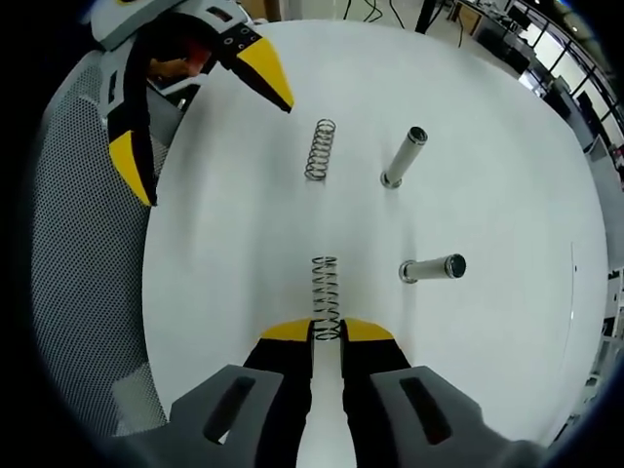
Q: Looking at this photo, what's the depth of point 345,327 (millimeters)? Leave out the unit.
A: 100
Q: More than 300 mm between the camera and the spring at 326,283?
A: No.
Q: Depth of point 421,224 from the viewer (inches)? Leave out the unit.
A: 5.7
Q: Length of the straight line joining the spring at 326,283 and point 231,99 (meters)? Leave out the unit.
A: 0.214
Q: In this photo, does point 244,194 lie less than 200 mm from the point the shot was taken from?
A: Yes.
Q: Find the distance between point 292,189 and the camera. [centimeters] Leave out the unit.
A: 15.3
